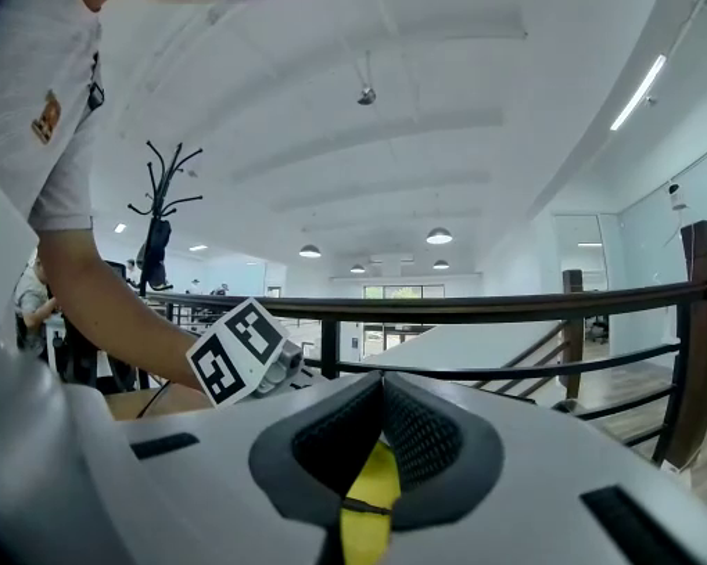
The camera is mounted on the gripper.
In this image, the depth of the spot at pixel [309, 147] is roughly 3.47 m.
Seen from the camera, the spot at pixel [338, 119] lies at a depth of 2.83 m.
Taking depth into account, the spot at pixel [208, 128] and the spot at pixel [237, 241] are 5.02 m apart.
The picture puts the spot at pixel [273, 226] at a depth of 6.51 m.
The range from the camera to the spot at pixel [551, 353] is 1.56 m.
